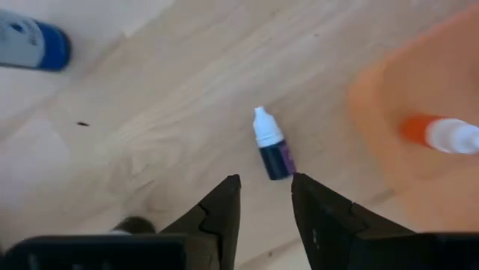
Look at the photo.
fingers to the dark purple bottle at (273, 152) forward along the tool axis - 5 cm
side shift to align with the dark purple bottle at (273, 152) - 1 cm right
